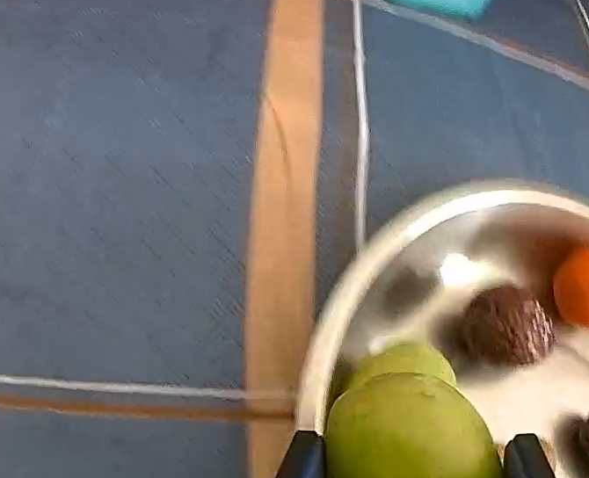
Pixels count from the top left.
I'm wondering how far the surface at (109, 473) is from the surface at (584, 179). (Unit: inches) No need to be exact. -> 11 in
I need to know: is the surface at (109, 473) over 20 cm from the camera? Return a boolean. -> false
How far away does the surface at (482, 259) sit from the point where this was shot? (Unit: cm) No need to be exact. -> 23 cm
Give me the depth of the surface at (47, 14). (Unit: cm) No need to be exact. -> 23 cm
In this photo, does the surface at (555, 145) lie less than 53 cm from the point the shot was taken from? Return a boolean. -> true
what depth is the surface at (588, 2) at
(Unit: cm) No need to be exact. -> 39 cm
